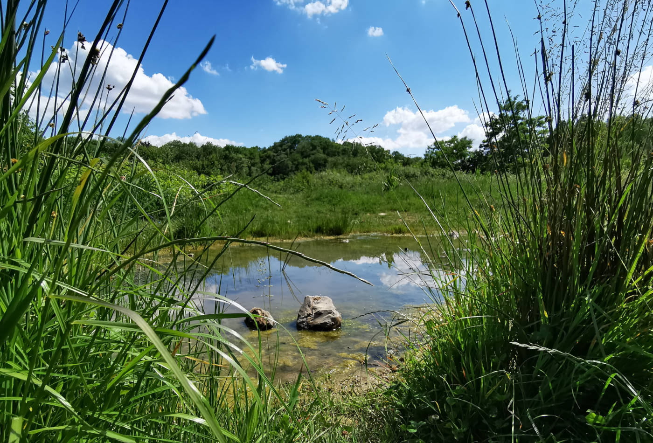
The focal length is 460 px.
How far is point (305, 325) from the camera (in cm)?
371.5
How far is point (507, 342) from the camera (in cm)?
194.5
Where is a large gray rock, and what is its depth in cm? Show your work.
Location: (318, 314)
Edge pixels: (299, 311), (341, 318)
Apparent span = √((341 - 299)² + (318 - 311)²) = 43 px
Real span ≈ 35.0 cm
Distance = focal length × real span / apparent span = 460 × 35.0 / 43 = 374.4 cm
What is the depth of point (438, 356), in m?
2.083
